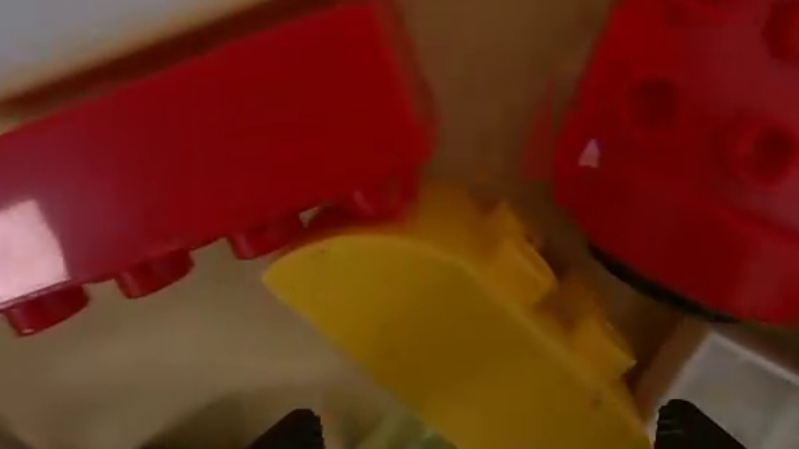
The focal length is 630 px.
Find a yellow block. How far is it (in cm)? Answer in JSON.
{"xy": [476, 367], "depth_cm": 7.9}
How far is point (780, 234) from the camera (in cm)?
8.0
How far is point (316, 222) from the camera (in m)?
0.080
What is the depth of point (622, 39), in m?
0.085
